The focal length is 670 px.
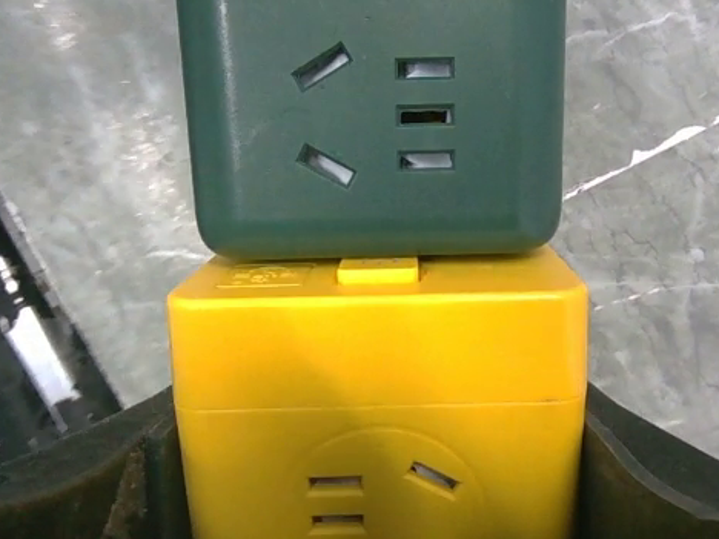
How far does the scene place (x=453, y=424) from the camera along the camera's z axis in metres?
0.09

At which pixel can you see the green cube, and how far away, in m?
(371, 99), 0.094 m

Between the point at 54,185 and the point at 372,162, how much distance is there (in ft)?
0.46

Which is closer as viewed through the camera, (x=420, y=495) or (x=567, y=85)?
(x=420, y=495)

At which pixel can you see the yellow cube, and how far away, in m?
[378, 360], 0.091 m

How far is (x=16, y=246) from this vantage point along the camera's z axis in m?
0.20

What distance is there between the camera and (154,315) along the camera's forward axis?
20.3 centimetres

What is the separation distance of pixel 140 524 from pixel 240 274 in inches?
1.44

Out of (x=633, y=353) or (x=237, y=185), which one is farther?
(x=633, y=353)

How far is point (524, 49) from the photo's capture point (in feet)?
0.30

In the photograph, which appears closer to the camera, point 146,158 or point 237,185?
point 237,185

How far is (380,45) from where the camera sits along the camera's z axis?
0.305ft

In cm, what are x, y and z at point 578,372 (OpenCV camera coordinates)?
(3.1, 1.4, 9.1)

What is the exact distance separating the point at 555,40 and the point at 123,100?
141 millimetres

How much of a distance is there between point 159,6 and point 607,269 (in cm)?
14.9

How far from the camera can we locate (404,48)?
93mm

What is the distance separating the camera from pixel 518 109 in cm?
9.3

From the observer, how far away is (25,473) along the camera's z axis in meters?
0.08

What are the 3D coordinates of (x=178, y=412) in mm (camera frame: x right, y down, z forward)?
(-25, 20, 96)
